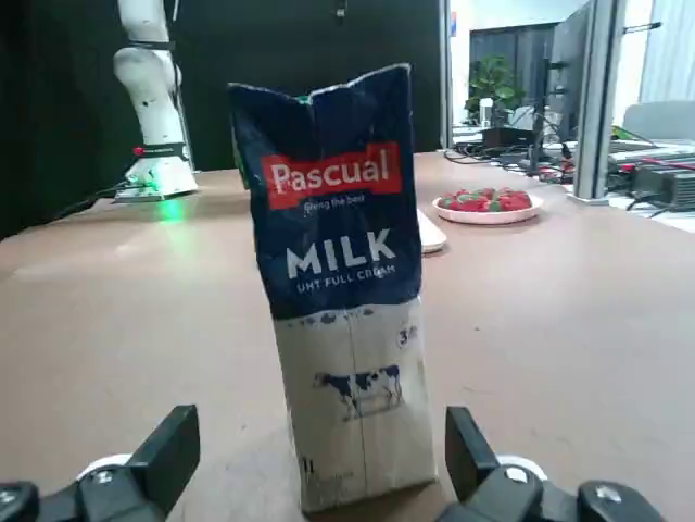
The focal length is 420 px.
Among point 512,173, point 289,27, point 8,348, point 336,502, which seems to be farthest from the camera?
point 289,27

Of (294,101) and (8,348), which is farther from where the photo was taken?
(8,348)

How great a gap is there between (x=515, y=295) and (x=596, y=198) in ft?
1.484

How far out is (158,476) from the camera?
0.112 m

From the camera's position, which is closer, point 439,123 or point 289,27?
point 289,27

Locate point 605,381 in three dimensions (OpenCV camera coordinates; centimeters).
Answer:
(17.3, 8.0, 28.2)

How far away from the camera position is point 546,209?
0.739 meters

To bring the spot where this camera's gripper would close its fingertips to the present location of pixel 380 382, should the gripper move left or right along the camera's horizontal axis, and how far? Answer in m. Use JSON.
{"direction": "right", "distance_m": 0.023}

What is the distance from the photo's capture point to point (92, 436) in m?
0.271

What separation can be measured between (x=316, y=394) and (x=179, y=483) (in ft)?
0.222

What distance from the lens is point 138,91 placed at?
1.119 metres

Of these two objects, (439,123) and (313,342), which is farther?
(439,123)

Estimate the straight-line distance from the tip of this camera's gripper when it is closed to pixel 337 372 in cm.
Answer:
2.5

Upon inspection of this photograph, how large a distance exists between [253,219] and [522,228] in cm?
57.3

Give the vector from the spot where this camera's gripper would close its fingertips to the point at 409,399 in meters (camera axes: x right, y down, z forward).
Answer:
(0.037, 0.010, 0.042)

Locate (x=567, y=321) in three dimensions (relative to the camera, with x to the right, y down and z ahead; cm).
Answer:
(19.0, 5.1, 36.4)

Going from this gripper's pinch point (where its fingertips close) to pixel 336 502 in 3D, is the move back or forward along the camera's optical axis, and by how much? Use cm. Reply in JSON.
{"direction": "forward", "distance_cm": 4.8}

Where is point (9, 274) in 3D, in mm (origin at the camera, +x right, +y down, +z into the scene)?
(-506, 18, 622)

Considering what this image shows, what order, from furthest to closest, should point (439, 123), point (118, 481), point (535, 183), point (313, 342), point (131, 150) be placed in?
point (439, 123)
point (131, 150)
point (535, 183)
point (313, 342)
point (118, 481)

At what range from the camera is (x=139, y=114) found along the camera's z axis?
1.164 meters

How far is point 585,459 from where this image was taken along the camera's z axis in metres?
0.222

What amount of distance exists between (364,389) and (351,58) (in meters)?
1.735

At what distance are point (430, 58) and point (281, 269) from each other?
5.931 feet

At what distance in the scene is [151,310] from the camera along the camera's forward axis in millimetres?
455

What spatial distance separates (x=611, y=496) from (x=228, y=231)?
75.1 cm

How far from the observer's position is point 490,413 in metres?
0.262

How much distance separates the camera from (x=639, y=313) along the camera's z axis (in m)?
0.366
